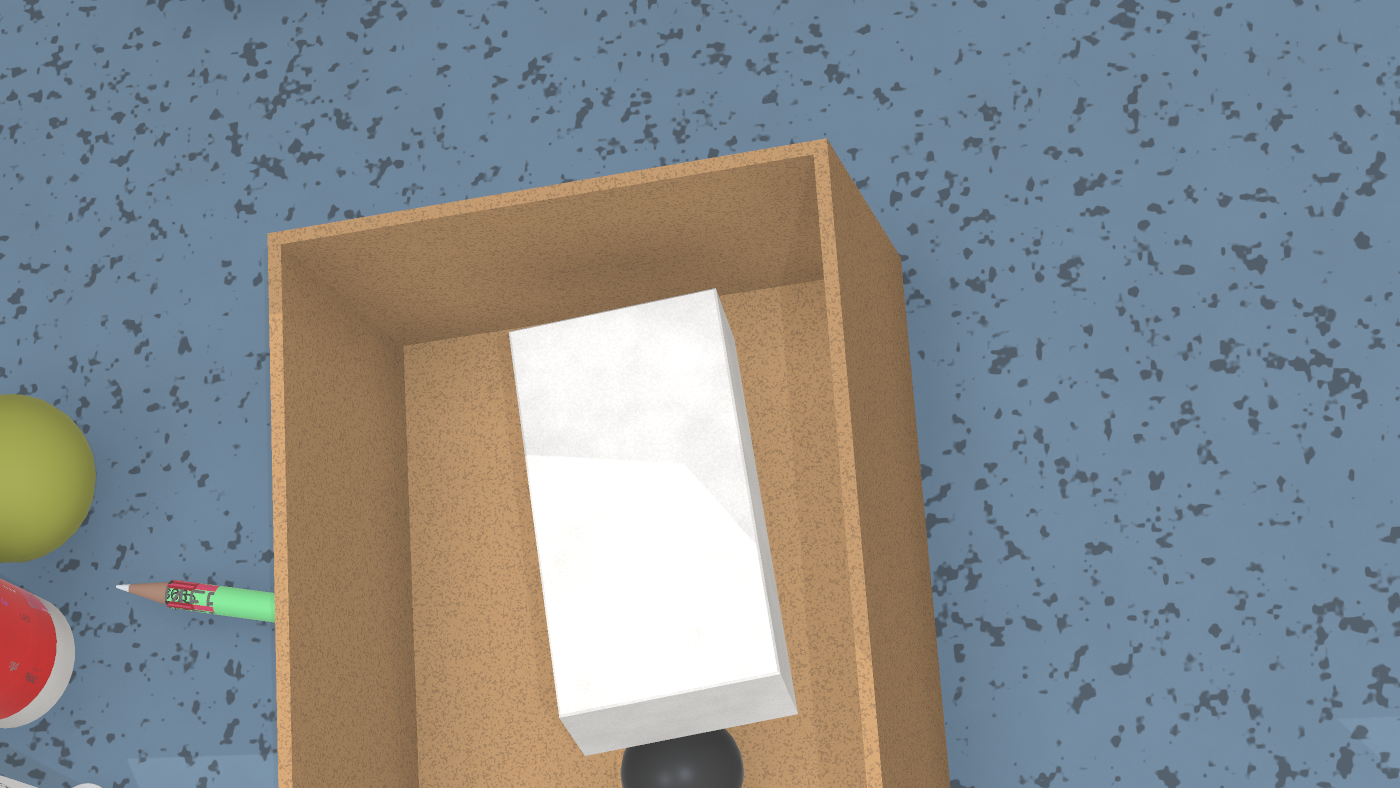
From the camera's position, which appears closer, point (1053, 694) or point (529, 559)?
point (1053, 694)

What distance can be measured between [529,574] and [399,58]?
224 mm

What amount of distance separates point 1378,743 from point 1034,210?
230 mm

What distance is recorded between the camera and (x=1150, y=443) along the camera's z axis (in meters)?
1.018

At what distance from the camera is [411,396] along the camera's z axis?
1098mm

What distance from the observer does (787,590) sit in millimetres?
1035

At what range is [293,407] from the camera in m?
0.987

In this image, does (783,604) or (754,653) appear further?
(783,604)

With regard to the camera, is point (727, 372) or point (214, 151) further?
point (214, 151)

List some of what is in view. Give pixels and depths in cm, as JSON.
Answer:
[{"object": "box", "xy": [649, 525], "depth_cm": 97.5}]

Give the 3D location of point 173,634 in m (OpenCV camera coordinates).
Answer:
(-0.201, 0.092, 1.100)

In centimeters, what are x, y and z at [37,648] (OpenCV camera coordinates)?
(-24.9, 9.5, 108.0)

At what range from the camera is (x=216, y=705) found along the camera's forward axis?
108.6cm

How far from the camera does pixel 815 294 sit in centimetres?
106.5

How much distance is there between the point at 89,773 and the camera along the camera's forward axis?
3.584 ft

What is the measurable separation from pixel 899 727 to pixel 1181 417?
0.562ft

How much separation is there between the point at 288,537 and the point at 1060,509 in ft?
0.890

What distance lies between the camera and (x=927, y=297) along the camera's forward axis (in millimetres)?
1056
